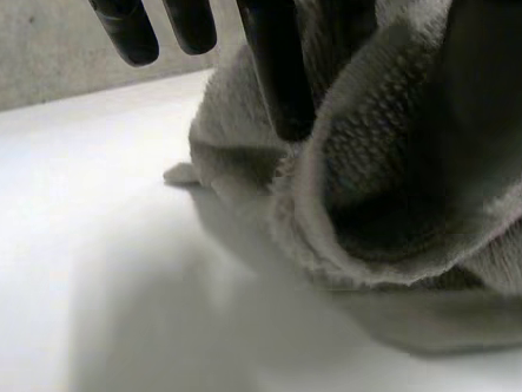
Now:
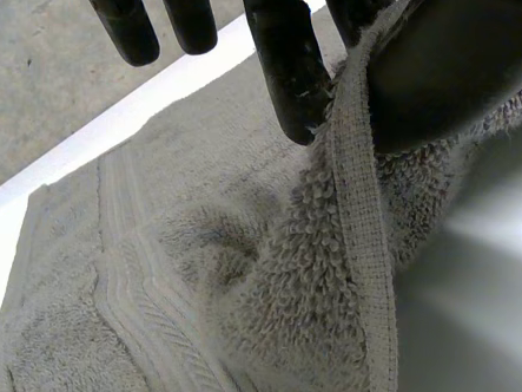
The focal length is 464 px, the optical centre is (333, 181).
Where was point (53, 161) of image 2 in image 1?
[8, 122]
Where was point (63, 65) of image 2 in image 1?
[64, 36]
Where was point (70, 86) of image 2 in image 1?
[61, 58]
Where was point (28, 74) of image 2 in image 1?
[25, 31]
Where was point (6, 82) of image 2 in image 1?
out of view
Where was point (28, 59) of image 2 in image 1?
[32, 17]
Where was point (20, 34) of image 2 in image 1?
out of view
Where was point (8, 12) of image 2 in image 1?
out of view
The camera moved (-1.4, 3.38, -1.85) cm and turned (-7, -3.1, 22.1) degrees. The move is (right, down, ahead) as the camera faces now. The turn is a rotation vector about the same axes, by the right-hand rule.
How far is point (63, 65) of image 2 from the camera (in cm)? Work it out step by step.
In image 1: (64, 36)
Lens distortion: small
Corrected for the turn = (64, 36) rotated by (7, 3.1, -22.1) degrees = (43, 88)
Disparity in y = 88 − 65 = 23 px
Pixels from centre = 88 − 181 = -93 px
Depth = (focal length × move down − pixels from centre × move ahead) ÷ disparity = (464 × 3.38 − (-93) × (-1.85)) ÷ 23 = (1568.32 − 172.05) ÷ 23 = 1396.27 ÷ 23 = 60.7 cm
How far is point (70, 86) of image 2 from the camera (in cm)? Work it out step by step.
In image 1: (61, 58)
Lens distortion: small
Corrected for the turn = (61, 58) rotated by (7, 3.1, -22.1) degrees = (50, 110)
Disparity in y = 110 − 86 = 24 px
Pixels from centre = 110 − 181 = -71 px
Depth = (focal length × move down − pixels from centre × move ahead) ÷ disparity = (464 × 3.38 − (-71) × (-1.85)) ÷ 24 = (1568.32 − 131.35) ÷ 24 = 1436.97 ÷ 24 = 59.9 cm
